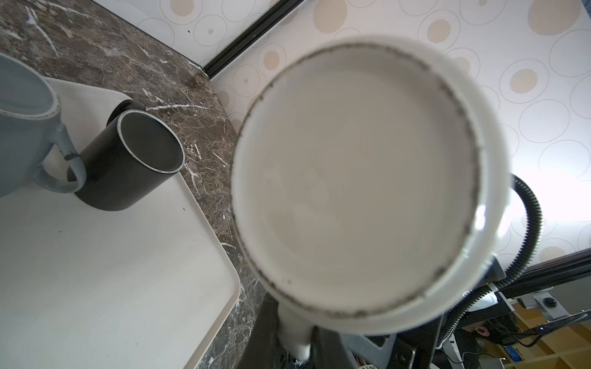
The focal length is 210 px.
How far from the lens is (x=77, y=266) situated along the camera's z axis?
0.212 meters

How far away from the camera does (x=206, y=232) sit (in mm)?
381

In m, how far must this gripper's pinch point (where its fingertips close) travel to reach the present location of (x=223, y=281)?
0.318

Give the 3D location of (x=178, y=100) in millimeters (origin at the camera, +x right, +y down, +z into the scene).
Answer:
(-273, -190, 493)

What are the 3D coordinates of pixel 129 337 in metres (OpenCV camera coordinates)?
(-0.177, 0.154, 0.223)

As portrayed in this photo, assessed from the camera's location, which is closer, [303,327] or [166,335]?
[303,327]

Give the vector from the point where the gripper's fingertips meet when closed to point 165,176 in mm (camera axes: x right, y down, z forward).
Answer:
(-151, -60, 153)

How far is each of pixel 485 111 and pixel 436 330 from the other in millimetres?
151

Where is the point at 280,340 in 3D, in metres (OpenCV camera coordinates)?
(-0.004, 0.051, 0.073)

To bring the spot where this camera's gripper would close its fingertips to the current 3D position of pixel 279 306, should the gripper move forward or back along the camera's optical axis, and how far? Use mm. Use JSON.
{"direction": "back", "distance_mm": 19}

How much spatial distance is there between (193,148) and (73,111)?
0.202m

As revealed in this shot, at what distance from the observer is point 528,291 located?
1.898 ft

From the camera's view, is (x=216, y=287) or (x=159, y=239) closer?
(x=159, y=239)

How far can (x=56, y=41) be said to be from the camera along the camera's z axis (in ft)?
0.974

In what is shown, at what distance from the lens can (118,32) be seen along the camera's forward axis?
0.416 meters

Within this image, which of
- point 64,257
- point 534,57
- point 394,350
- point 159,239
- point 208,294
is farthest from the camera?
point 534,57

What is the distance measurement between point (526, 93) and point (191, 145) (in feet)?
2.845

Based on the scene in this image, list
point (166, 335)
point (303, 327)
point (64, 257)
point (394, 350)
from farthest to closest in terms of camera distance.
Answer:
1. point (166, 335)
2. point (64, 257)
3. point (394, 350)
4. point (303, 327)

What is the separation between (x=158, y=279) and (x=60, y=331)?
0.313 ft

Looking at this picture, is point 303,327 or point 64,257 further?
point 64,257

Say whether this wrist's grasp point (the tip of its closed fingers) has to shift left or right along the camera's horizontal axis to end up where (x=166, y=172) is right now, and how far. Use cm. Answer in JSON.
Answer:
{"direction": "left", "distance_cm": 14.6}

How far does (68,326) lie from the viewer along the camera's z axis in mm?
189

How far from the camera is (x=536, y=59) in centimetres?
53.7

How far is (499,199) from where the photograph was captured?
0.047m

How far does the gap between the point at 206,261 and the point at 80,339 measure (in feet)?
0.559

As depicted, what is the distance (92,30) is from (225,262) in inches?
17.73

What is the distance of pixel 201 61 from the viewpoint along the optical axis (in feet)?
2.300
